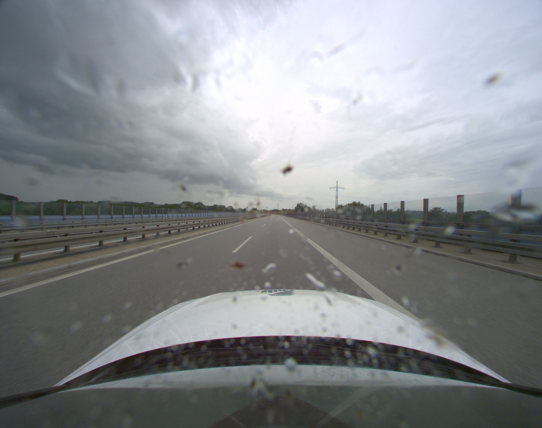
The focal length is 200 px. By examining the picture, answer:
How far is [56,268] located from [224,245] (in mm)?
5645

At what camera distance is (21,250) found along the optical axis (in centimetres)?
549

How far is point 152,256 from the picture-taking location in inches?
295

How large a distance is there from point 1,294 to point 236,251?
18.8ft

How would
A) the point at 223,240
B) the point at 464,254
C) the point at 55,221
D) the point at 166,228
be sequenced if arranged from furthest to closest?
the point at 55,221
the point at 166,228
the point at 223,240
the point at 464,254

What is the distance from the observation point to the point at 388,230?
1171 cm

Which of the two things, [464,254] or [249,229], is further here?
[249,229]

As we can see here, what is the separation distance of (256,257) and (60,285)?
4.87 metres

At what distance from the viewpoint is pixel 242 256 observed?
7.34 metres

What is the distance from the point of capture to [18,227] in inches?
639

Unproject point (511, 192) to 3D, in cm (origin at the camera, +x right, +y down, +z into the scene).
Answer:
(790, -65, 675)

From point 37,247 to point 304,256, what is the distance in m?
8.06

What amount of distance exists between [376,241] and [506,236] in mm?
5281

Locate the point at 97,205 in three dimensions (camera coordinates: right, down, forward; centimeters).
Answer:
(-2189, -90, 2511)

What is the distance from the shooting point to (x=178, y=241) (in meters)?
11.7

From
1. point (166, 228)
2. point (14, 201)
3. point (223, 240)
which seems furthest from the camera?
point (14, 201)

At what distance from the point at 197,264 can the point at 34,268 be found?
408 cm

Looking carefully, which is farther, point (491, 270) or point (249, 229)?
point (249, 229)

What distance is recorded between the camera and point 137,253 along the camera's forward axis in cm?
817

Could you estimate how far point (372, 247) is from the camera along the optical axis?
884cm

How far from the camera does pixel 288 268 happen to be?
19.2ft

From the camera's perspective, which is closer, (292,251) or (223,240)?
(292,251)

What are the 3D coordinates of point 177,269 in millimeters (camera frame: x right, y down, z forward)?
(-2699, 1558, 5598)
